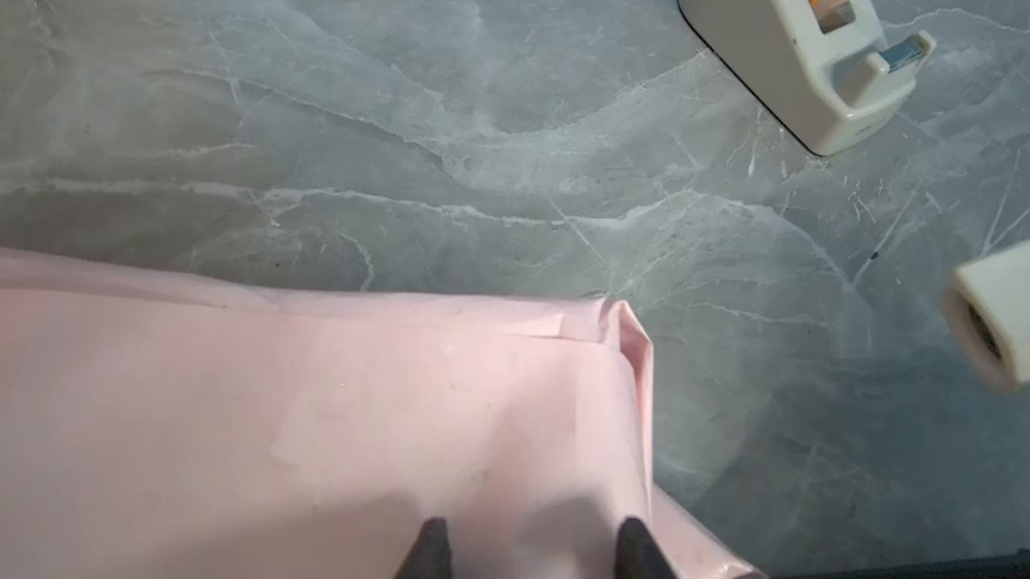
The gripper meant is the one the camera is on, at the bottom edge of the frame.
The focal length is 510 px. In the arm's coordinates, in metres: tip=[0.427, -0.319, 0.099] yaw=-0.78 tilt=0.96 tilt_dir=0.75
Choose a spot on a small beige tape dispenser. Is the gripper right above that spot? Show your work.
Small beige tape dispenser: at (775, 3)
Spot straight below the gripper: (513, 552)
Gap right in the image ~ 0.114 m
Gap up in the image ~ 0.204 m
Image right, in the arm's axes = (cos(yaw), sin(yaw)) = (cos(-0.78), sin(-0.78)) = (0.711, -0.703)
Image up, in the arm's axes = (-sin(yaw), cos(yaw)) = (0.703, 0.711)
Move = gap right * image right + gap up * image up = 0.114 * (0.711, -0.703) + 0.204 * (0.703, 0.711) = (0.224, 0.065) m
New position = tip + move = (0.427, -0.319) + (0.224, 0.065) = (0.651, -0.254) m
Length of the move = sqrt(0.224**2 + 0.065**2) = 0.233 m
Lined up (within 0.02 m)? 0.233 >= 0.02, so no
